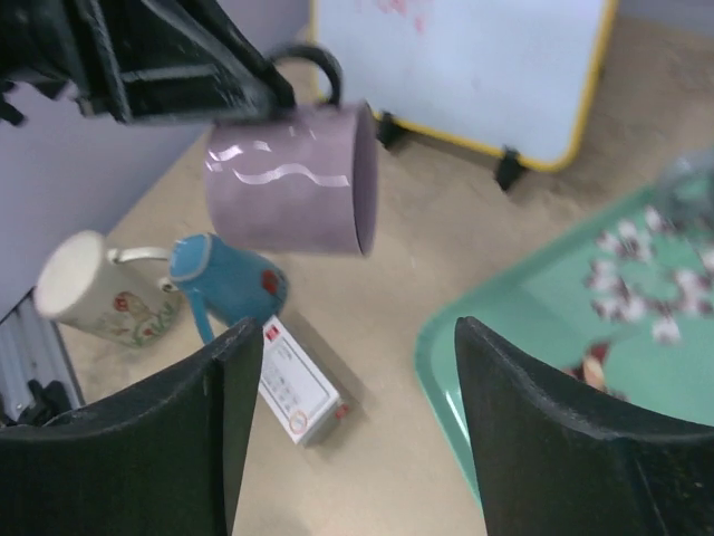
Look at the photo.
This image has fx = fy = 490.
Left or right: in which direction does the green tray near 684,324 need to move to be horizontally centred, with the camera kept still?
left
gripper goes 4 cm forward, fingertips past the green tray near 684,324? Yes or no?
no
